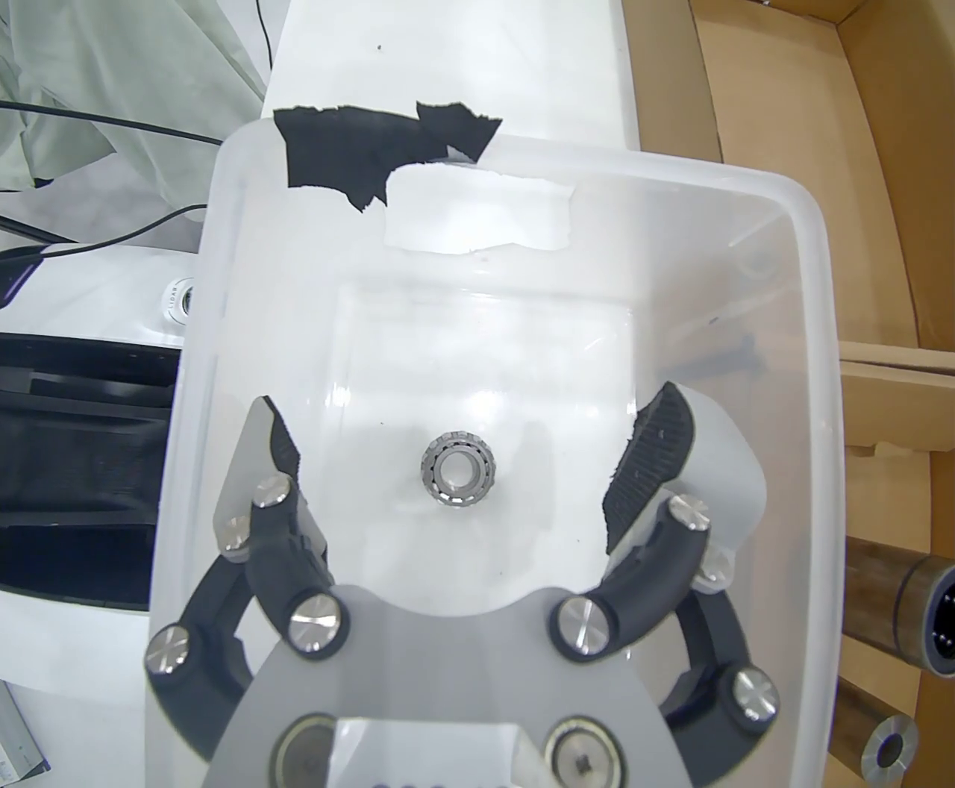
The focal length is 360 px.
> how wide is the roller bearing, more than 0.6 in?
Yes
